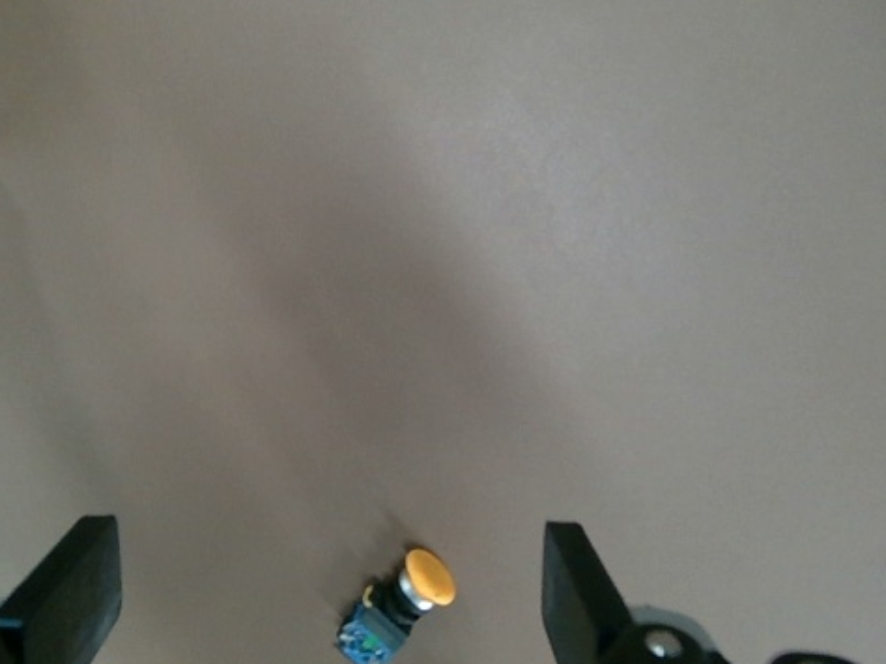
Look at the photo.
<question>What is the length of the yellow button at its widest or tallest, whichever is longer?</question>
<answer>about 0.086 m</answer>
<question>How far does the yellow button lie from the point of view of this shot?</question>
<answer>about 0.454 m</answer>
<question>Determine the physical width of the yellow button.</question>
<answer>about 0.038 m</answer>
